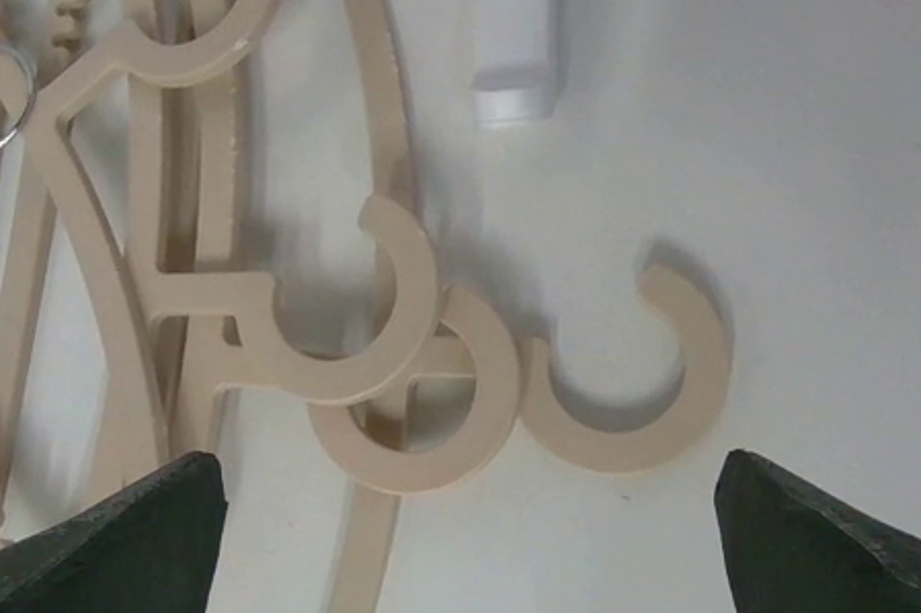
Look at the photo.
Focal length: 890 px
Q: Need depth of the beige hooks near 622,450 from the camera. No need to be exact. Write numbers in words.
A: Three hundred twelve millimetres.
